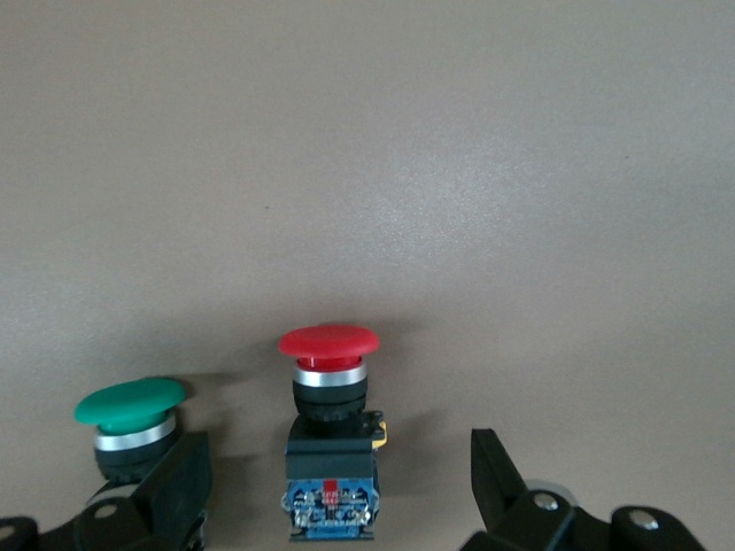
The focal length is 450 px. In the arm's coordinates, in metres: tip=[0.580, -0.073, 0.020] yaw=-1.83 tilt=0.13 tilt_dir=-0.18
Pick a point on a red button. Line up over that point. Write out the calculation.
Red button: at (330, 431)
Spot straight below the gripper: (342, 431)
Error right in the image ≈ -0.005 m
Error up in the image ≈ 0.000 m
Image right, in the arm's axes = (cos(yaw), sin(yaw)) = (cos(-1.83), sin(-1.83)) = (-0.256, -0.967)
Image up, in the arm's axes = (-sin(yaw), cos(yaw)) = (0.967, -0.256)
Move = error right * image right + error up * image up = -0.005 * (-0.256, -0.967) + 0.000 * (0.967, -0.256) = (0.001, 0.005) m
New position = tip + move = (0.580, -0.073) + (0.001, 0.005) = (0.581, -0.068) m
Distance to move = sqrt(0.001^2 + 0.005^2) = 0.005 m
Lined up to begin with (within 0.02 m)? 0.005 < 0.02, so yes
